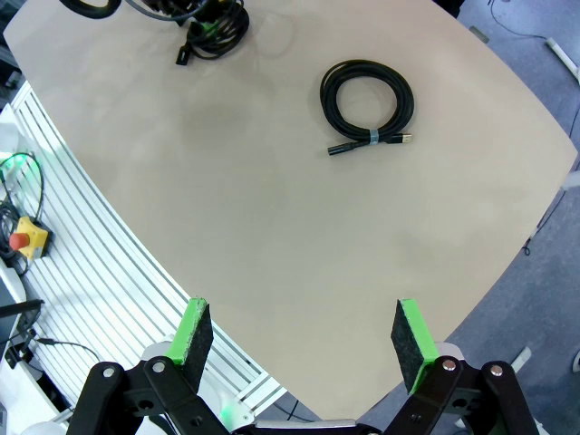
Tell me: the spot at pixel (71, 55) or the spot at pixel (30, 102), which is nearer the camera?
The spot at pixel (71, 55).
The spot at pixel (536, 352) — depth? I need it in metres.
1.201 m.
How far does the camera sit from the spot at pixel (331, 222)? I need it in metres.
0.427 m.
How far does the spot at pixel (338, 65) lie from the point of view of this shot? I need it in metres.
0.415 m.
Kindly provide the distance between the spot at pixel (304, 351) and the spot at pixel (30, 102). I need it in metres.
0.925 m.
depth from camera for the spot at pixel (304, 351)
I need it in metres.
0.429 m.
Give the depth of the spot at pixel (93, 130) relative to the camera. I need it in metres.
0.465 m.
